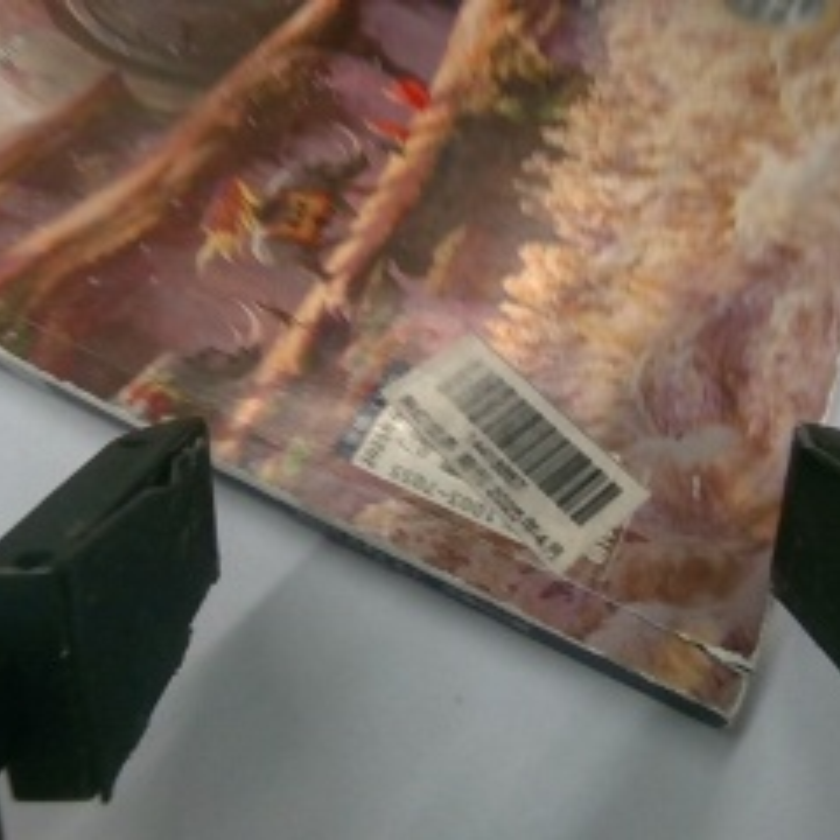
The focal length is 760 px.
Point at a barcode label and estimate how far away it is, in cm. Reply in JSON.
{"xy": [561, 488], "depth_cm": 11.3}
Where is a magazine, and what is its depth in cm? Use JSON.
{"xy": [453, 236], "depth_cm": 13.9}
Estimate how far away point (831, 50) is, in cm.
17.0
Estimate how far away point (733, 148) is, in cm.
15.2
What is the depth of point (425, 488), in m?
0.112
